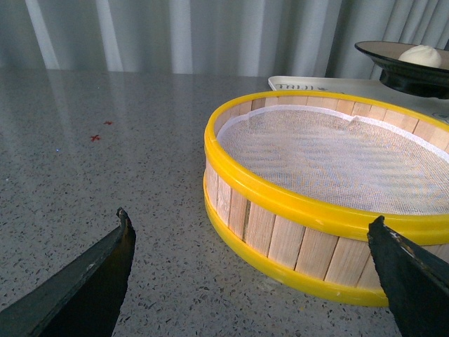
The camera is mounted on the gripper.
Left or right of the claw is the steamer basket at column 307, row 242?
Options: left | right
-> right
The steamer basket is how far from the camera?
Options: 3.4 inches | 6.3 inches | 1.9 inches | 11.4 inches
-> 6.3 inches
Given the wrist camera frame, should the end effector be moved up or down to point directly at the steamer basket?
Options: up | down
-> down
